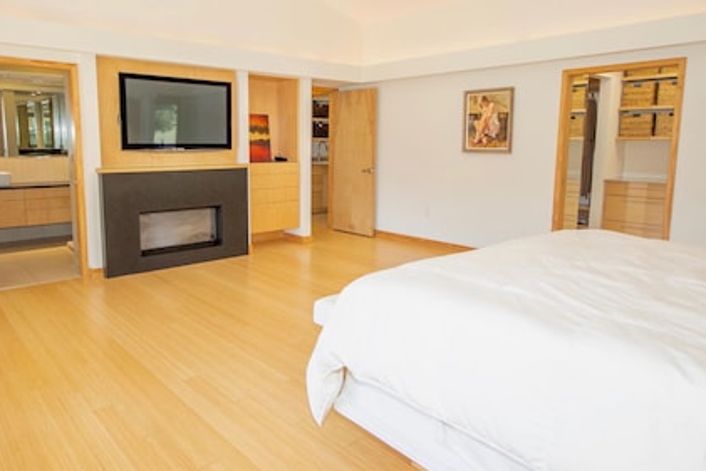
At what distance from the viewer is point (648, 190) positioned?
567 centimetres

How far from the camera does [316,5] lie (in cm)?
568

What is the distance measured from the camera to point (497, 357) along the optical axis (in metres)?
1.54

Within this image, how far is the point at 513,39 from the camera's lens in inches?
196

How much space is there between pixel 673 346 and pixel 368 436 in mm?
1258

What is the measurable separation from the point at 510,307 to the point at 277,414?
1231 mm

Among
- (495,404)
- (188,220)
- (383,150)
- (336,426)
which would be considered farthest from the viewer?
(383,150)

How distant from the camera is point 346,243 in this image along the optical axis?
6.12 meters

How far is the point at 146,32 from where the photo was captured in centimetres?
434

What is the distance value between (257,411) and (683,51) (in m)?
4.37

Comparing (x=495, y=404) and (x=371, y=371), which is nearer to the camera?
(x=495, y=404)

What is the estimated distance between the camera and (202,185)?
4829 mm

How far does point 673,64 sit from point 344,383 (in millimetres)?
4005

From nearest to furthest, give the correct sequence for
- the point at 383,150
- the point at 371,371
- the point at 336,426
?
the point at 371,371 → the point at 336,426 → the point at 383,150

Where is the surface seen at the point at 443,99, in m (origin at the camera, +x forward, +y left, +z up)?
(5.67, -1.07, 1.64)

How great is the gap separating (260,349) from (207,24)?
141 inches

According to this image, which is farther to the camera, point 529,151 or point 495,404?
point 529,151

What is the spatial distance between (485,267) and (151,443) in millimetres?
1630

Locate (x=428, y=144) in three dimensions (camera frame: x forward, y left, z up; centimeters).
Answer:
(589, -91, 114)

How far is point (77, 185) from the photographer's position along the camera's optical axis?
421cm

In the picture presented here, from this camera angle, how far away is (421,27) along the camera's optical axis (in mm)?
5696

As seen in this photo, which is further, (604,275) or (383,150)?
(383,150)

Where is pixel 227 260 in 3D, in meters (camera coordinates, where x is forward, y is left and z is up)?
(5.09, 1.38, -0.26)
